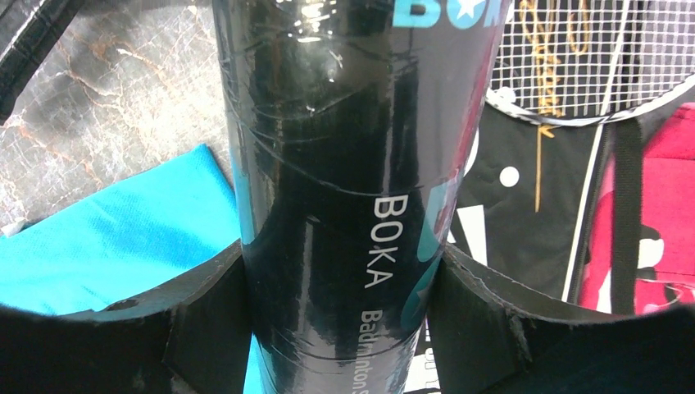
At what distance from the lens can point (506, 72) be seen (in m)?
0.276

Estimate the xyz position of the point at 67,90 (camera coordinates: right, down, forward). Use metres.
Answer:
(-0.202, -0.078, 0.255)

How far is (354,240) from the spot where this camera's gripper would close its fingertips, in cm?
6.9

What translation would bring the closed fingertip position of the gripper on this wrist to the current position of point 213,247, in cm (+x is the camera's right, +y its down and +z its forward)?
(-9.7, 2.0, 11.3)

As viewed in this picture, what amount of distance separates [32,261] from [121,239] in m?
0.054

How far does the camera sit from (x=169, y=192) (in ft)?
0.841

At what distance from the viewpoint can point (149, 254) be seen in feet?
0.819

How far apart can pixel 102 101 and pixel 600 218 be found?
1.336 ft

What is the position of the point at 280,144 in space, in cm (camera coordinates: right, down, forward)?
(-1.3, -1.1, 7.2)

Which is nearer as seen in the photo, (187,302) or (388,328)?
(187,302)

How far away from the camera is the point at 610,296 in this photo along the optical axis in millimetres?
294

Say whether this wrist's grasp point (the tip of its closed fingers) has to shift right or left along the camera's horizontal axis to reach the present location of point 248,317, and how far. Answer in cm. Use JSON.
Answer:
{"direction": "left", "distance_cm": 3.0}

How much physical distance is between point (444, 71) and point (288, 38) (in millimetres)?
29

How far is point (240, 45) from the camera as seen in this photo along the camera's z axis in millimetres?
67

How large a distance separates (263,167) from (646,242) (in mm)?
339

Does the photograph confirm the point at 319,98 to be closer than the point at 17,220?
Yes

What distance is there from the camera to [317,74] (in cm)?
6.2

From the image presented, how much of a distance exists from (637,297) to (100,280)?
0.416 m

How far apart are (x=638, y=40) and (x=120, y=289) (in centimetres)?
44.0

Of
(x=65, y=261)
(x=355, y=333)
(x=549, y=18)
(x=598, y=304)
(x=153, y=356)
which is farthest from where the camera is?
(x=598, y=304)

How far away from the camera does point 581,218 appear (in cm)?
29.8

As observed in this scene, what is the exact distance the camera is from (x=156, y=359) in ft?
0.200

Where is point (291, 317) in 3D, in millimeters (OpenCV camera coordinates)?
(-15, 33, 99)

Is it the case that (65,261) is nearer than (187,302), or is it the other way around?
(187,302)

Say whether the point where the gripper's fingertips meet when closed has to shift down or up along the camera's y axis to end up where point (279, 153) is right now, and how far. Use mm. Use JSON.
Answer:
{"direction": "up", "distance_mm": 26}

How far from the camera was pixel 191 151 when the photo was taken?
0.258 meters

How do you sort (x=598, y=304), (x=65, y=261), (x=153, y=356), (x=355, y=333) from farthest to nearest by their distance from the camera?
(x=598, y=304), (x=65, y=261), (x=355, y=333), (x=153, y=356)
